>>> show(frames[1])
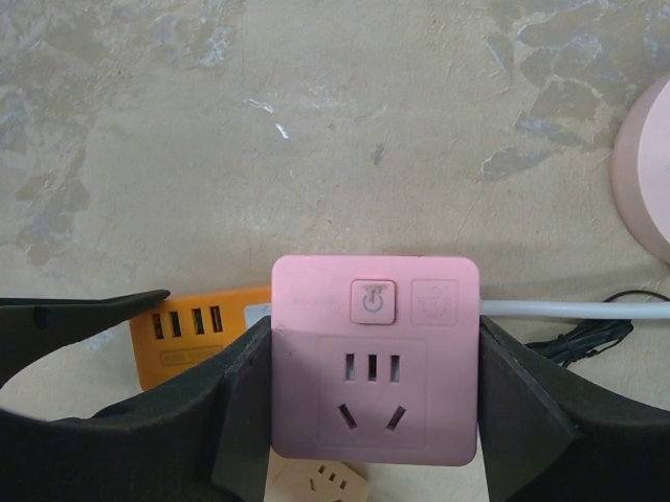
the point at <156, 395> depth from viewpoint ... 9 cm
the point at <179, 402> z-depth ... 8 cm
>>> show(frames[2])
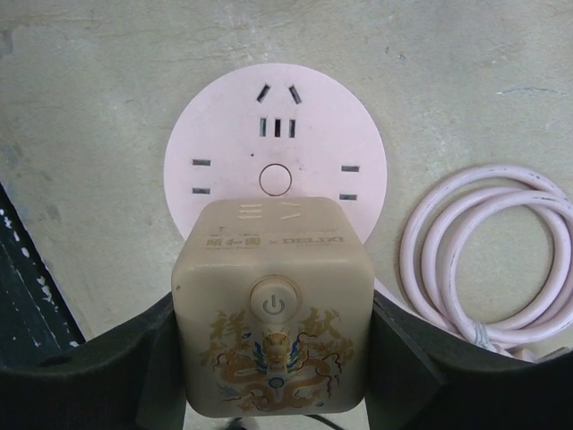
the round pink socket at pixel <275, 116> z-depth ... 17 cm
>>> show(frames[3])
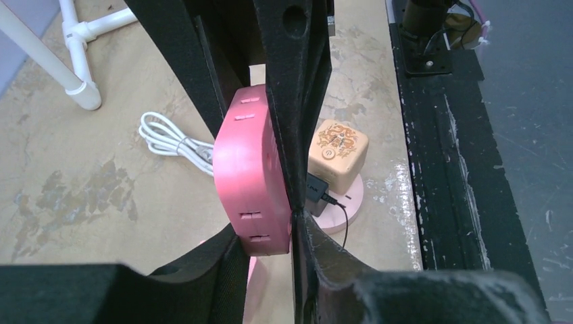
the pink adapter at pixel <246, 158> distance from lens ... 9 cm
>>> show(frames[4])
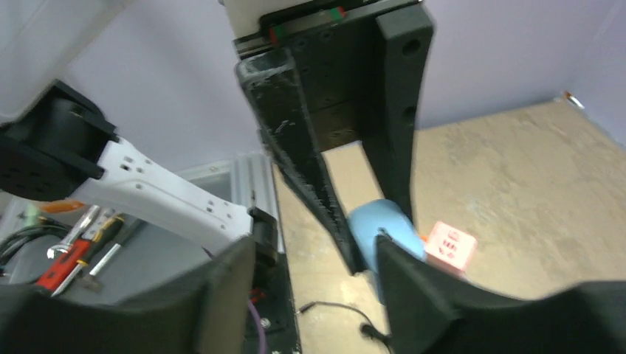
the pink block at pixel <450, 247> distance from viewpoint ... 46 cm
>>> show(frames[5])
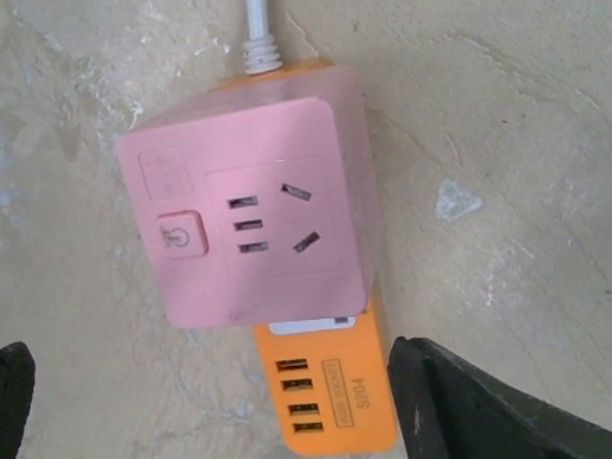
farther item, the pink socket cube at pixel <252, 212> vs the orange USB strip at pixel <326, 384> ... The orange USB strip
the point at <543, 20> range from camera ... 21 cm
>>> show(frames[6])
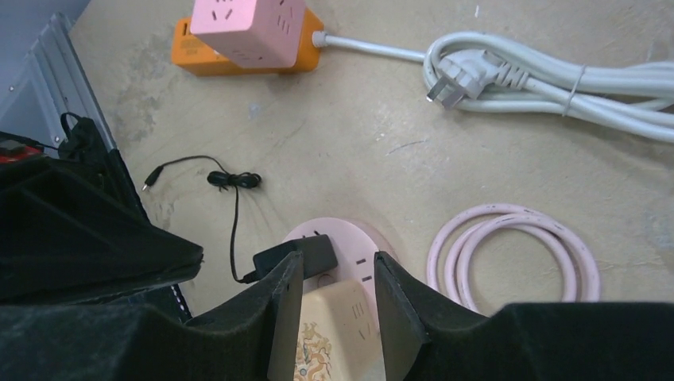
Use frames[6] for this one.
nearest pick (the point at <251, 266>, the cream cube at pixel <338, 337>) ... The cream cube at pixel <338, 337>
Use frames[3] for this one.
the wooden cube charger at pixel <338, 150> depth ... 31 cm
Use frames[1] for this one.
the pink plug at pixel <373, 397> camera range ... 12 cm
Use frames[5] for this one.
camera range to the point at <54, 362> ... 30 cm
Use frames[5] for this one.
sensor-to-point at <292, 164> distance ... 15 cm
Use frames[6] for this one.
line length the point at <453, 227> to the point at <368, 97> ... 13 cm
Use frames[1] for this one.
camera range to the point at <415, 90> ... 23 cm
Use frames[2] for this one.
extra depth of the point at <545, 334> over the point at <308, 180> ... 4 cm
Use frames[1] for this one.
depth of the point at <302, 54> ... 24 cm
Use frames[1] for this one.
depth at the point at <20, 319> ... 15 cm
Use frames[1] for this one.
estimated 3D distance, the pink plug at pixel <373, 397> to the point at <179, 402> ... 5 cm
